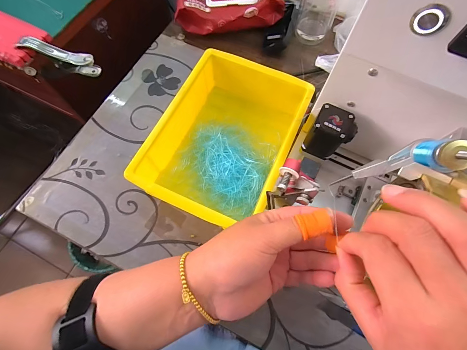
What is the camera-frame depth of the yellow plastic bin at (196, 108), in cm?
37.0
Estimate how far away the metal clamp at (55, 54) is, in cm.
37.4
